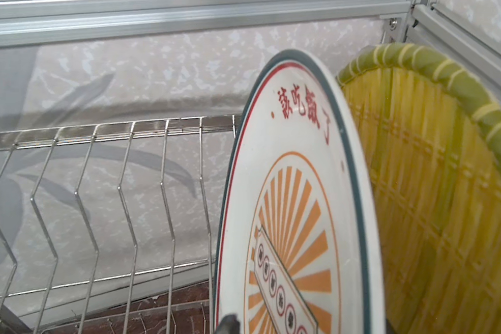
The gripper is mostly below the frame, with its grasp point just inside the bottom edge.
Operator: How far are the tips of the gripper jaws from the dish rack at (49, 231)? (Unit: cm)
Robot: My estimate: 43.7 cm.
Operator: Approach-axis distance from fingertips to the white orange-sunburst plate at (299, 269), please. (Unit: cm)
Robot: Still 3.6 cm.
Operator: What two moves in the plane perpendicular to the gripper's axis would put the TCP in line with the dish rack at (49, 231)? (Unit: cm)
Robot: It's 29.4 cm left and 19.4 cm down in the gripper's frame.
